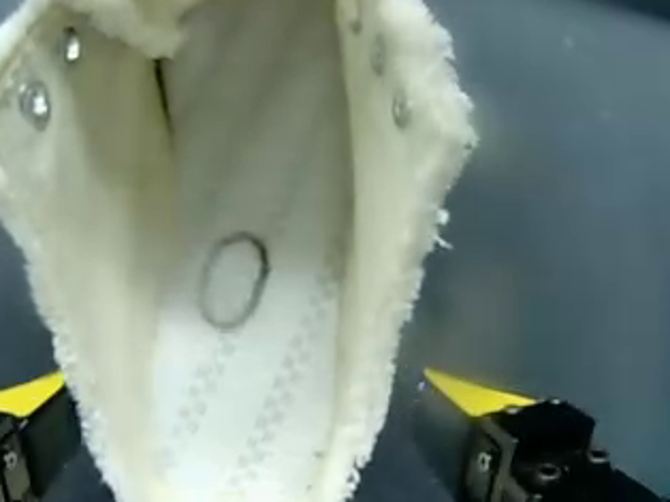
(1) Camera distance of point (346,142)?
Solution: 167 mm
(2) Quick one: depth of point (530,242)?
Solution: 184 mm
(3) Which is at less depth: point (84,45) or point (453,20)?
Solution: Point (84,45)
